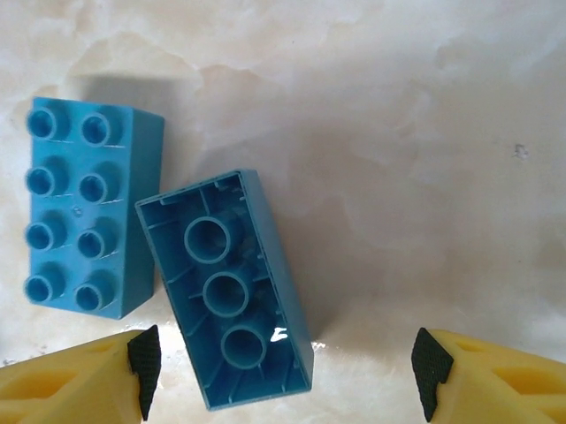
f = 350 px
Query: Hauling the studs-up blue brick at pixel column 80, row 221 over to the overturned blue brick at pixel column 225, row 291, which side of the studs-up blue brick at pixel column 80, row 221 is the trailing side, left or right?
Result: left
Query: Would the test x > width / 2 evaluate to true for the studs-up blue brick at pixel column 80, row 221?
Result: no
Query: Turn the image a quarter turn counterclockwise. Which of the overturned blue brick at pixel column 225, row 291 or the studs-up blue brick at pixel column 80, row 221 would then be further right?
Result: the overturned blue brick
